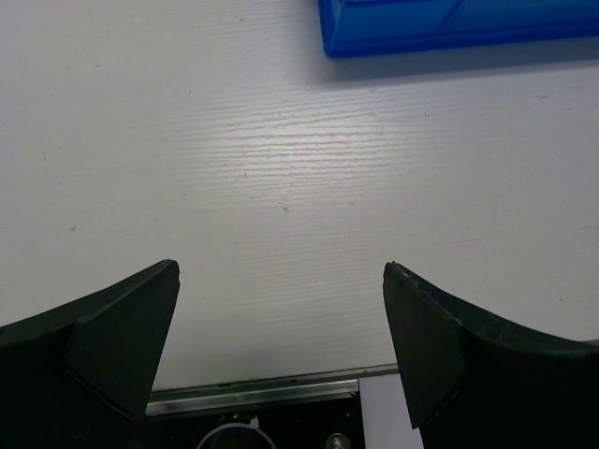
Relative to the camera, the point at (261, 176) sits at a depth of 298mm.
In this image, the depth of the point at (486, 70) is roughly 308mm.
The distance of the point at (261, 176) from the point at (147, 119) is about 103mm.
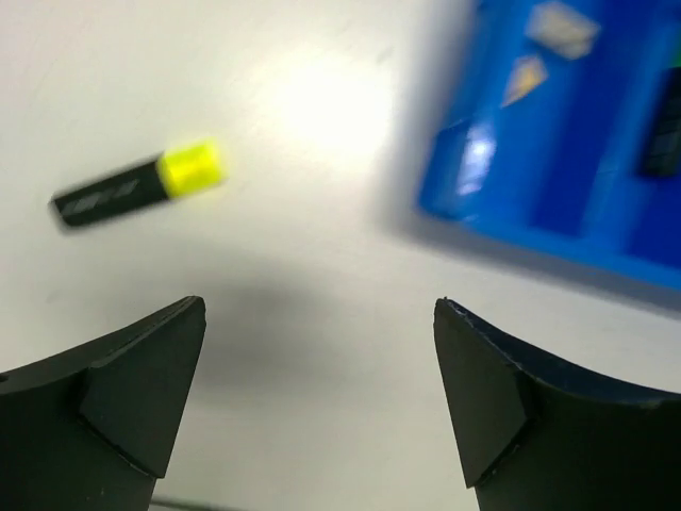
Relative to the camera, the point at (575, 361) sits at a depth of 333mm.
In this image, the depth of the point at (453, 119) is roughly 238mm.
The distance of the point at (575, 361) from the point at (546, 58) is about 230mm.
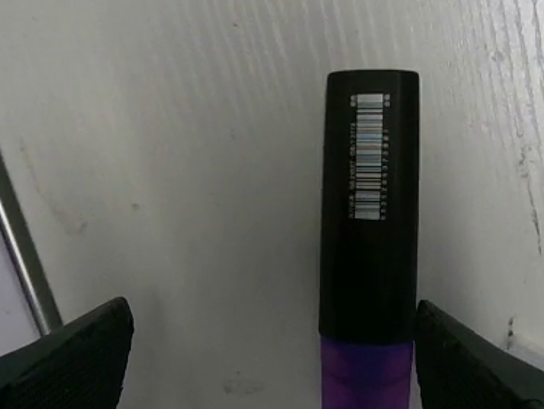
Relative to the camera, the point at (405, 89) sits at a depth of 147mm.
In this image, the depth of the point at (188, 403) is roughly 191mm.
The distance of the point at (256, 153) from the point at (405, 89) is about 46mm.
